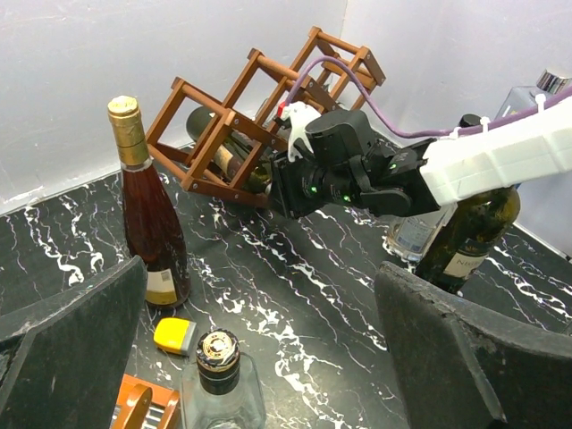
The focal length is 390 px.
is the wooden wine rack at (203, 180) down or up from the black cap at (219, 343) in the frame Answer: up
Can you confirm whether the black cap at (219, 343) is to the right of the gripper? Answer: no
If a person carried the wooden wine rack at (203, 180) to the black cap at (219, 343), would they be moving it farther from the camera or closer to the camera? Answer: closer
